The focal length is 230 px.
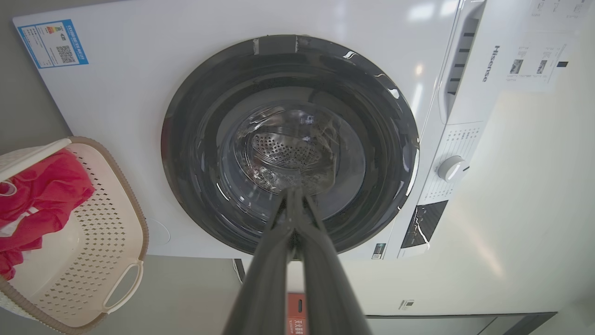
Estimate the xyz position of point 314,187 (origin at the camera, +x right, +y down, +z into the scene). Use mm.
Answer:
(43, 63, 539)

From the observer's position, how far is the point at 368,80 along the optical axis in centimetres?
34.5

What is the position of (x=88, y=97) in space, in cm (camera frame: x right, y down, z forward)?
(-38.9, -12.0, 41.1)

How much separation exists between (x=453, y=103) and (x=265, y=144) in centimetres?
36.4

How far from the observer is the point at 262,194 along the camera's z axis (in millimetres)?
553

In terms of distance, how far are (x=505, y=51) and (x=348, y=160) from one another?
1.033ft

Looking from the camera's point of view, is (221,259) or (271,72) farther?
(221,259)

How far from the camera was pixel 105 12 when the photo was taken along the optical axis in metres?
0.336

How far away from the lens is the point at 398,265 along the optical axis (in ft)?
3.657

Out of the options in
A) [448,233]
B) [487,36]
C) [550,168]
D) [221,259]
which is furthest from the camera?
[221,259]

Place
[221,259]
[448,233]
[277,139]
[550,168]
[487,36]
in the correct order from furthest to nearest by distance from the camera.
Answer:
[221,259]
[448,233]
[550,168]
[277,139]
[487,36]

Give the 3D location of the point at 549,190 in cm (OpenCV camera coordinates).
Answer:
(93.6, 10.6, 79.0)

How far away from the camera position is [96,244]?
0.493 m

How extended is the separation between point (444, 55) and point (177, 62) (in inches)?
16.91

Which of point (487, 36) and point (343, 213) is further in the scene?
point (343, 213)

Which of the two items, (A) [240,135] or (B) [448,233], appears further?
(B) [448,233]

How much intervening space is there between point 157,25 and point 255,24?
15.5 centimetres

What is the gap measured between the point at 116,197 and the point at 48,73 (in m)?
0.259

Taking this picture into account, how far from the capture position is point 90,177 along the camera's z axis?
0.435 metres

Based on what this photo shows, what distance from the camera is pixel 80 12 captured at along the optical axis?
337mm

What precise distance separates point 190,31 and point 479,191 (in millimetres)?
1006

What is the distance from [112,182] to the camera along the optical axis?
0.450 m

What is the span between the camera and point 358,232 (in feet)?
1.674
